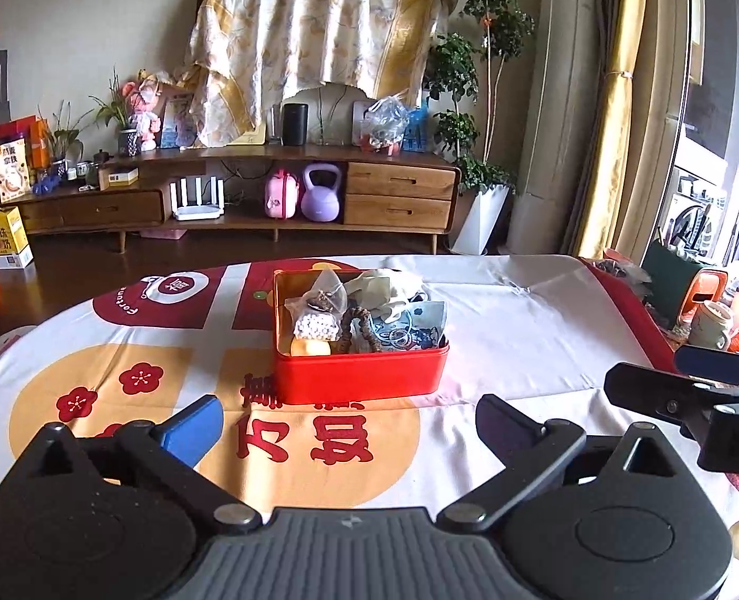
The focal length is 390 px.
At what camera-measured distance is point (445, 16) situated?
4.895 ft

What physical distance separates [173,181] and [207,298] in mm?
1357

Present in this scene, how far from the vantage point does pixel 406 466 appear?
0.328m

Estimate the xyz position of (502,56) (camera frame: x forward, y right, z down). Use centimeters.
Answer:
(152.5, 64.2, -114.8)

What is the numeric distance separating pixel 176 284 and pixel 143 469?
549mm

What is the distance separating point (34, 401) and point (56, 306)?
127.9 cm

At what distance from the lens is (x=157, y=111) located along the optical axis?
5.133ft

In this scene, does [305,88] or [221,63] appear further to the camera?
[305,88]

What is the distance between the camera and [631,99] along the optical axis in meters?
1.305

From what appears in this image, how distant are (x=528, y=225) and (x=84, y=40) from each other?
8.202 ft

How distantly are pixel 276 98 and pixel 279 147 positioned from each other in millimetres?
236

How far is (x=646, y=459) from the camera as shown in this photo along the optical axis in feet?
0.236

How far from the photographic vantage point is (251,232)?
189.4 cm

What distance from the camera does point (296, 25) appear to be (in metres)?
1.413

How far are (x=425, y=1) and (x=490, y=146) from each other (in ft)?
2.620

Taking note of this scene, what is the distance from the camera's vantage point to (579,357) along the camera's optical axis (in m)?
0.499

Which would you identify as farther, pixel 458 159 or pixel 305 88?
pixel 458 159

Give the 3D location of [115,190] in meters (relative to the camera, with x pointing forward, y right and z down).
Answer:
(1.439, -1.125, -0.496)

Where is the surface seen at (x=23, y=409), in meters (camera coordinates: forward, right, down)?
(0.292, -0.376, 0.120)

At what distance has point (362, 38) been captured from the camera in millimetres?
1479
